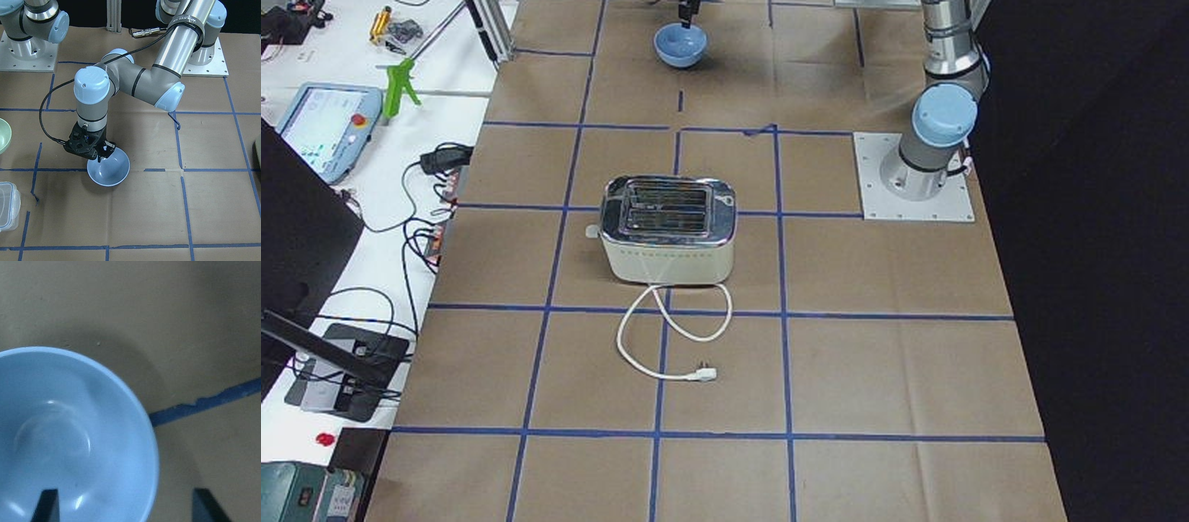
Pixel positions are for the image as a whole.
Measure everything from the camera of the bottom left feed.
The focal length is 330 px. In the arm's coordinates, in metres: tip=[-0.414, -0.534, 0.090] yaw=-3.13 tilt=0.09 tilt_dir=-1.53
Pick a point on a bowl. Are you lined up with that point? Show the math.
Bowl: at (36, 445)
Going straight down, the gripper lands at: (121, 467)
Gap right in the picture ≈ -0.060 m
Gap up in the picture ≈ 0.012 m
Picture right, in the arm's axes = (cos(yaw), sin(yaw)) = (cos(-3.13), sin(-3.13)) = (-1.000, -0.012)
Picture up, in the arm's axes = (-sin(yaw), cos(yaw)) = (0.012, -1.000)
Move = gap right · picture right + gap up · picture up = -0.060 · (-1.000, -0.012) + 0.012 · (0.012, -1.000) = (0.060, -0.011) m
Target = tip + move = (-0.414, -0.534) + (0.060, -0.011) = (-0.354, -0.545) m
Length of the move = √(0.060² + (-0.011)²) = 0.061 m
Lined up (within 0.02 m)? 0.061 ≥ 0.02, so no
